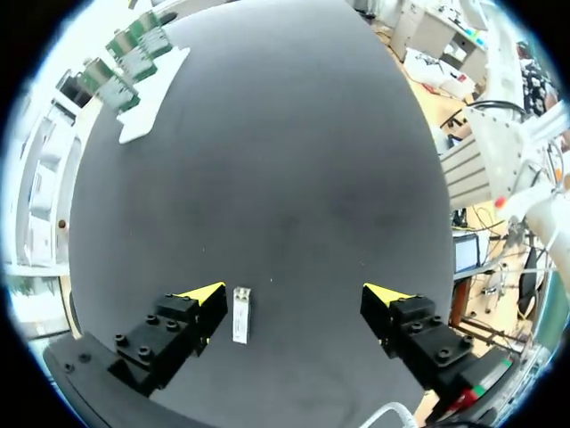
the module at (241,314) distance to camera: 15.0 cm
distance the module at (241,314) to the spot at (269,127): 18.9 cm
distance the spot at (404,186) to the spot at (215,208): 19.6 cm
the spot at (247,222) depth (from camera): 17.0 cm
3D distance between the spot at (183,123) and the spot at (279,309): 24.6 cm
the spot at (279,309) depth: 15.7 cm
the spot at (183,123) distance to camera: 19.1 cm
